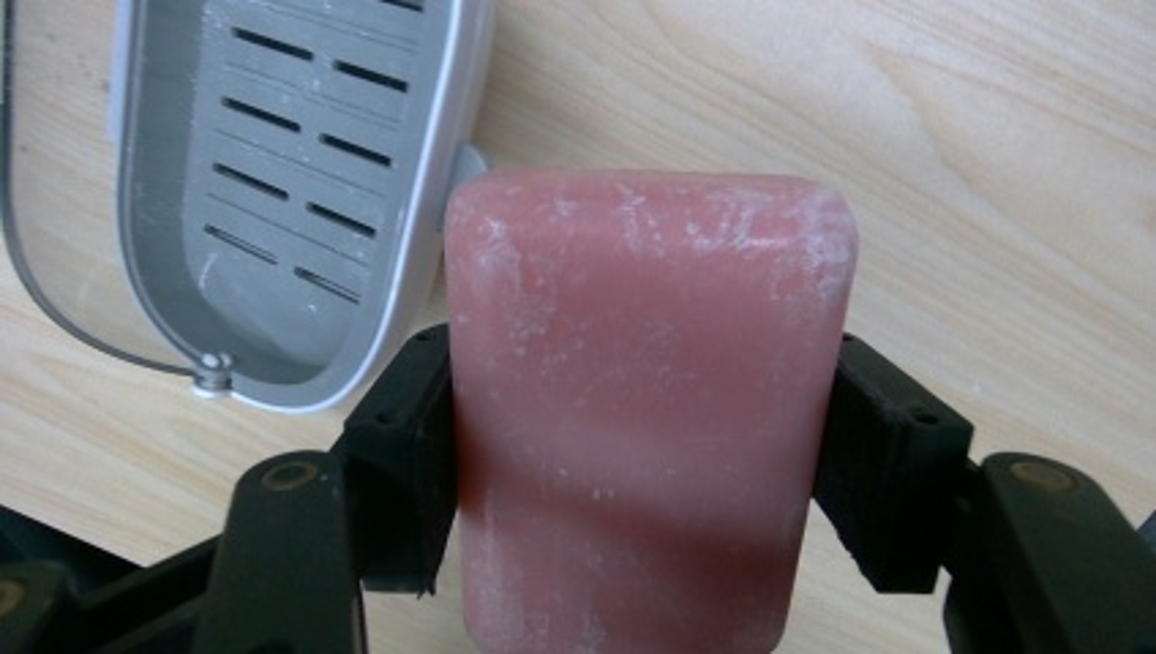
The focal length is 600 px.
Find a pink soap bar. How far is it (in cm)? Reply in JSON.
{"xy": [652, 284], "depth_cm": 7.0}
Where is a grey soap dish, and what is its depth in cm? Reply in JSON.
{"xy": [298, 156], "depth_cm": 14.2}
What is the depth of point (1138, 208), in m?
0.16
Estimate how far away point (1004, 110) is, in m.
0.15
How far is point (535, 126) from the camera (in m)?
0.17
